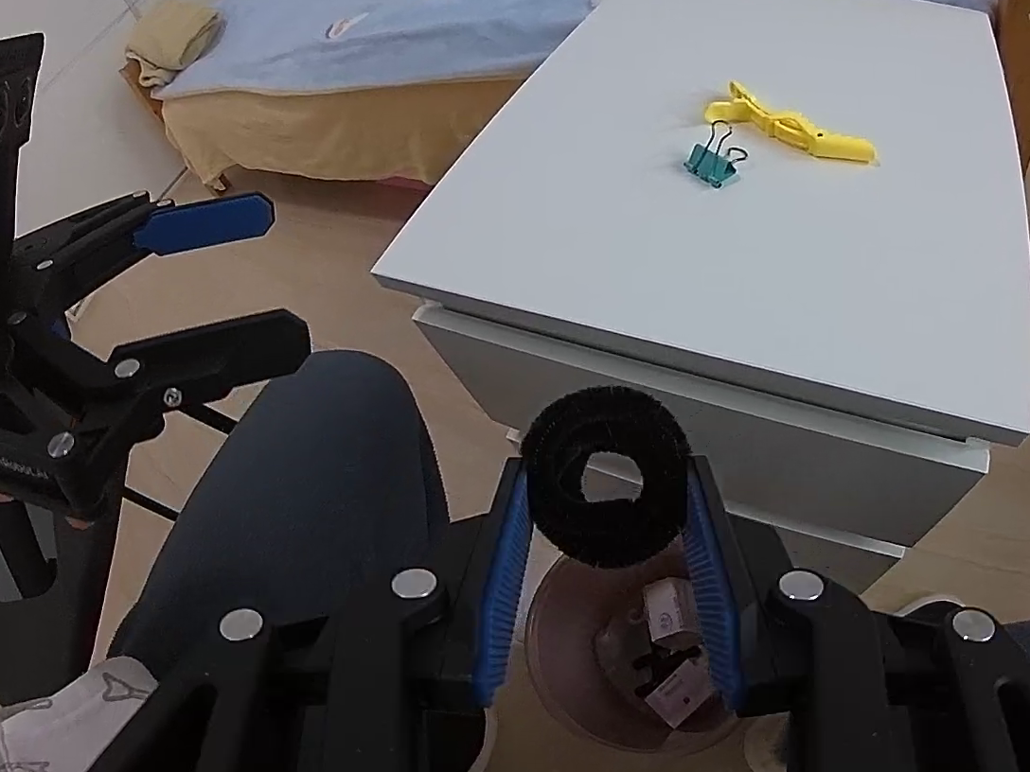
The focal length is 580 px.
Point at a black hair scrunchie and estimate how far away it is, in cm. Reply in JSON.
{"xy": [610, 417], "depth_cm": 11.7}
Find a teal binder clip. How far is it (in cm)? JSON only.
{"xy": [715, 165], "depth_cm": 29.6}
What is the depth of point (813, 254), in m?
0.259
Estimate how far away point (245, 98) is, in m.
0.949
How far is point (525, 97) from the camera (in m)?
0.398
